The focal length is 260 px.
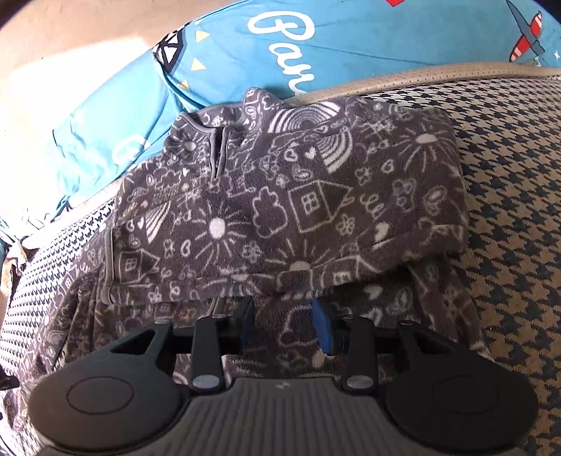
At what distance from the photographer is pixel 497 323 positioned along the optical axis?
118 mm

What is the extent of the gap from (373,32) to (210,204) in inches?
12.52

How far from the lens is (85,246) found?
0.989ft

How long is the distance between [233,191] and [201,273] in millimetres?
76

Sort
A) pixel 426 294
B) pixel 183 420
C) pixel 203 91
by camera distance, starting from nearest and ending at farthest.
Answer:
pixel 183 420 → pixel 426 294 → pixel 203 91

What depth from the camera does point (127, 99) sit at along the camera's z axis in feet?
1.006

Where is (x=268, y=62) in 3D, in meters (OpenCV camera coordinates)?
(-0.018, -0.243, 0.291)

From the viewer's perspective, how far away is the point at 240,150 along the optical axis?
0.880 ft

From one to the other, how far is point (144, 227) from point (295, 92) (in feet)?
0.859

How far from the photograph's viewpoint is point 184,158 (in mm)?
289

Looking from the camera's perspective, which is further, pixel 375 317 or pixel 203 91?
pixel 203 91

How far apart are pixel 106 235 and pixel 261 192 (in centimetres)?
18.2

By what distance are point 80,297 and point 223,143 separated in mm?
248

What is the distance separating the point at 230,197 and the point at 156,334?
164mm

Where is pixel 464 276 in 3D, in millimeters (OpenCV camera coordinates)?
(124, 23, 146)

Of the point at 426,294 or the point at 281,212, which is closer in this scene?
the point at 426,294

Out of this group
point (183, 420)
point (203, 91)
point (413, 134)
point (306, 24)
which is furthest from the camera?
point (203, 91)

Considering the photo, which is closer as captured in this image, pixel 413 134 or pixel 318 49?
pixel 413 134

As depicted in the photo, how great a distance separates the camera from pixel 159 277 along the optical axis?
0.216 m

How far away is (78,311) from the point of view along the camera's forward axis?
214 millimetres

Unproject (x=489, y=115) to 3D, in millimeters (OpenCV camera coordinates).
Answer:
(239, -147, 201)

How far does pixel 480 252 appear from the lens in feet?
0.487

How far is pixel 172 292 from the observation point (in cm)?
20.3
